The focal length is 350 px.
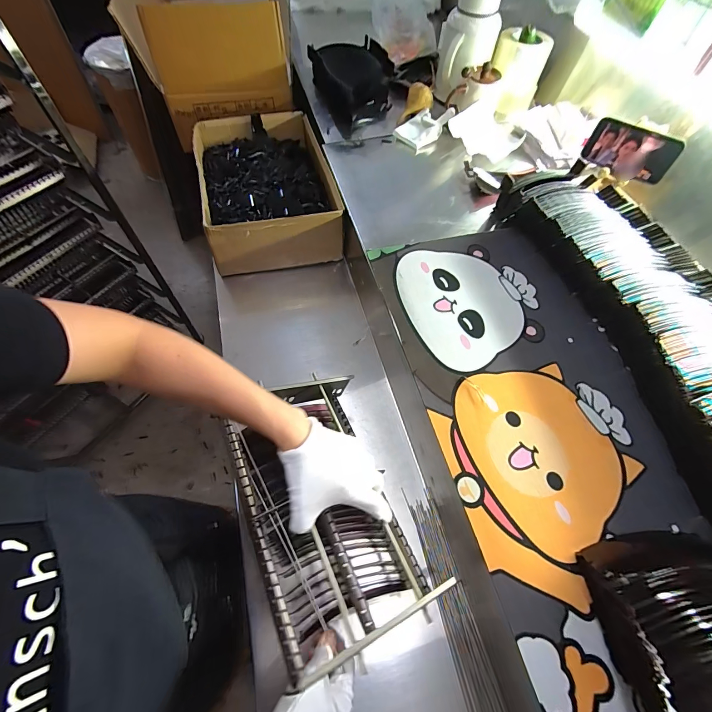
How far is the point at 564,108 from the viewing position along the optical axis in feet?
2.792

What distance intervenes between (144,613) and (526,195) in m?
0.778

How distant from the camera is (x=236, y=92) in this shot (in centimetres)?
88.8

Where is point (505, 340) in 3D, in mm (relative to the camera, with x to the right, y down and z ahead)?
(235, -25, 548)

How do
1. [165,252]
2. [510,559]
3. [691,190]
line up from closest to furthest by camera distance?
[510,559] → [691,190] → [165,252]

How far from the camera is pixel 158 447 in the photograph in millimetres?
1327

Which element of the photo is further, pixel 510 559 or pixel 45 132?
pixel 45 132

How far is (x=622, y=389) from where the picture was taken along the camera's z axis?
52.2cm

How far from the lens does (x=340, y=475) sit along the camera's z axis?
1.265ft

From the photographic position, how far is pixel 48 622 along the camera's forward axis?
0.652 ft

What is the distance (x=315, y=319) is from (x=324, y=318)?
0.067ft

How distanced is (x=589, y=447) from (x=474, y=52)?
36.74 inches

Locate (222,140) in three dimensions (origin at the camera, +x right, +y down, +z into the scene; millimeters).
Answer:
(-341, -552, 889)

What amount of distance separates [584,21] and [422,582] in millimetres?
1188

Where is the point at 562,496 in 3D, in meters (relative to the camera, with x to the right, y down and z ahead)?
(0.259, 0.176, 0.437)

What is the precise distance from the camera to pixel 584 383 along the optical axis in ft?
1.703

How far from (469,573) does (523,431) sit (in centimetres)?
22.0

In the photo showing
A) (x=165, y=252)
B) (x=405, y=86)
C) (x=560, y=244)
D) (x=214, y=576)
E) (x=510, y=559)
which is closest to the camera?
(x=510, y=559)

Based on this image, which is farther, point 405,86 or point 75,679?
point 405,86

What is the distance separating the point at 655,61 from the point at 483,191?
0.595 meters

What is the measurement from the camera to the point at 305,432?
38.0cm

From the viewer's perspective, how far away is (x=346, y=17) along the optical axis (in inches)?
49.39

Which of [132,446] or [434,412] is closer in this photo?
[434,412]
